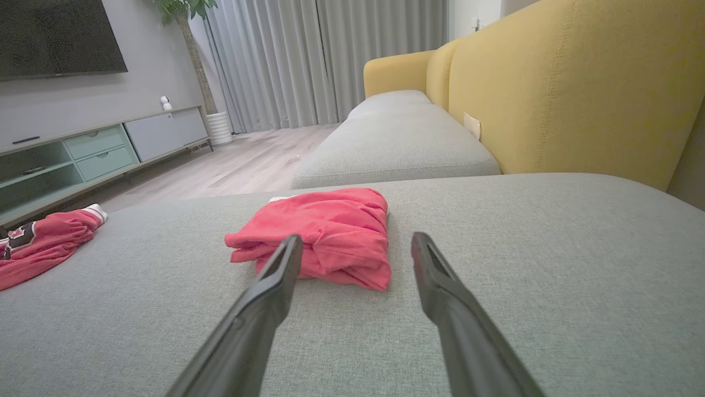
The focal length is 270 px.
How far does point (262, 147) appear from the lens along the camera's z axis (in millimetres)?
2938

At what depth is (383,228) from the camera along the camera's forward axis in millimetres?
271

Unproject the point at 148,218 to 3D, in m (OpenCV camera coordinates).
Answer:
(-0.368, -0.004, 0.482)

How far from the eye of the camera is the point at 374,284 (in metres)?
0.23

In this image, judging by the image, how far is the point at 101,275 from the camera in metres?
0.33

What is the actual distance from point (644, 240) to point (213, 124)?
3.74 m

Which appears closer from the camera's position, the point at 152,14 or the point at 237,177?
the point at 237,177

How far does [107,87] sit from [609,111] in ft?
10.98

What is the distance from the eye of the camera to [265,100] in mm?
3846

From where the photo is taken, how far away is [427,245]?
0.317 ft

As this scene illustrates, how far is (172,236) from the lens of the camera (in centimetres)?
39.1

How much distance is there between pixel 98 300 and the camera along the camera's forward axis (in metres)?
0.29

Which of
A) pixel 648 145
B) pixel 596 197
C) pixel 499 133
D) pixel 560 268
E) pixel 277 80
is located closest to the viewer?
pixel 560 268

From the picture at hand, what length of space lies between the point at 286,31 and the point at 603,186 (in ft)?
13.15

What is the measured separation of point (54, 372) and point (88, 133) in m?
2.37

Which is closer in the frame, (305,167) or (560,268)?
(560,268)

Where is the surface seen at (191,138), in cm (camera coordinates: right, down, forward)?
(-166.8, -85.0, 278.4)

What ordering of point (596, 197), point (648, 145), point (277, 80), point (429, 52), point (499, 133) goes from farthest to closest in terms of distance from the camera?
point (277, 80), point (429, 52), point (499, 133), point (648, 145), point (596, 197)

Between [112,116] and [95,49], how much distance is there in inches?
20.93

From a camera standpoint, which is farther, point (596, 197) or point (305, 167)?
point (305, 167)

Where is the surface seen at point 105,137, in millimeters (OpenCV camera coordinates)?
(-1823, -612, 1932)

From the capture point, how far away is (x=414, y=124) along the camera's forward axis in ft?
3.25

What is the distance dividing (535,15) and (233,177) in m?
1.98
